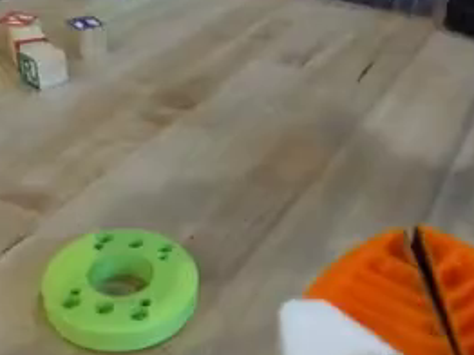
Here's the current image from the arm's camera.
How far does the green disc lie from the point of view of this shot? A rough figure will do.
Answer:
approximately 398 millimetres
how wide the green disc is? A rough figure will do.
Answer:
approximately 85 millimetres
